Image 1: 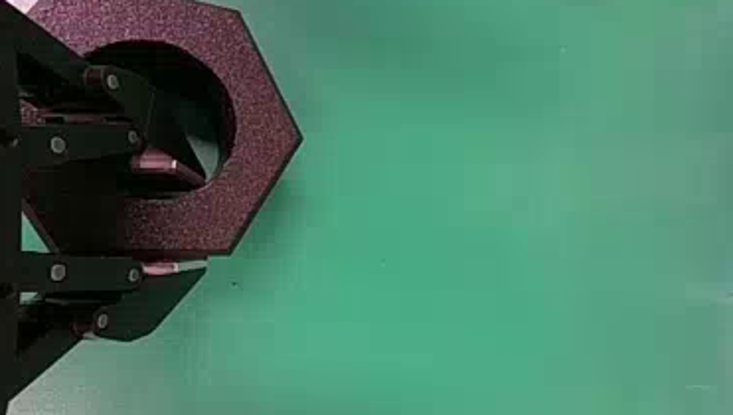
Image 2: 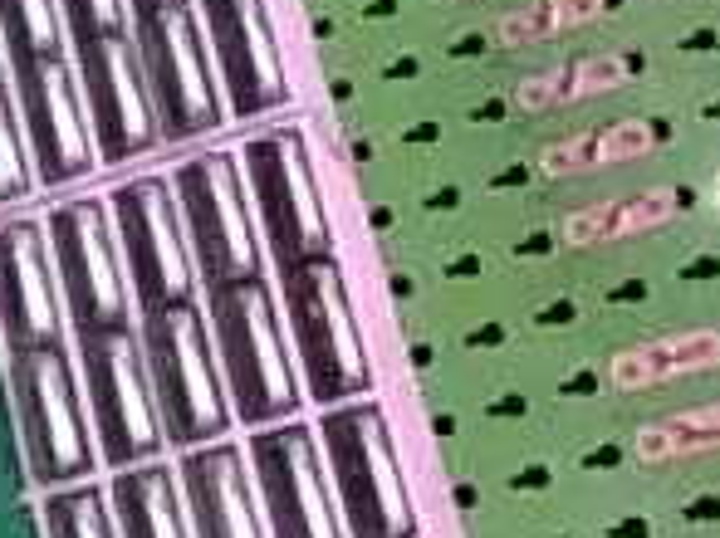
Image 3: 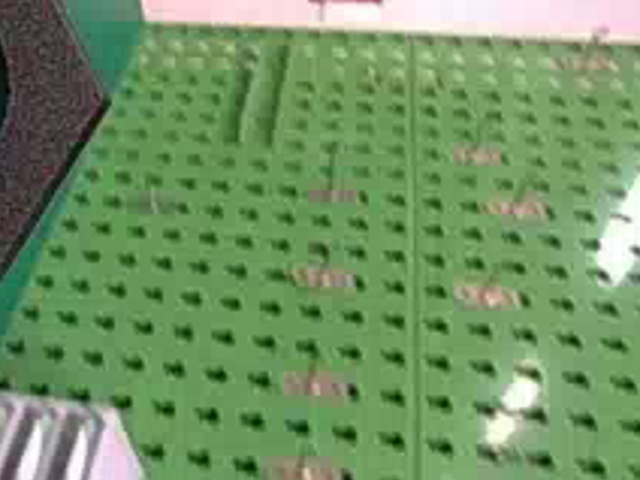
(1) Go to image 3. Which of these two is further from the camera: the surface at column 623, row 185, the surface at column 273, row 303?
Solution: the surface at column 623, row 185
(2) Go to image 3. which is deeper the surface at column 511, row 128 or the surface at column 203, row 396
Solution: the surface at column 511, row 128
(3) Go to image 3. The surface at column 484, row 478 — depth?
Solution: approximately 69.3cm
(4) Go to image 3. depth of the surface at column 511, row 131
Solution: approximately 103.7cm
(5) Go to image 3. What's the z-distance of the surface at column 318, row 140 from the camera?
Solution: approximately 100.9cm
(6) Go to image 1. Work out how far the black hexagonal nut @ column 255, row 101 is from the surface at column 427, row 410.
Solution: approximately 19.6cm
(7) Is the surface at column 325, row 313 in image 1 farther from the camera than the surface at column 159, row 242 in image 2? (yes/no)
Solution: no
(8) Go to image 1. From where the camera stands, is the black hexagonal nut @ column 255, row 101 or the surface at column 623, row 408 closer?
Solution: the black hexagonal nut @ column 255, row 101
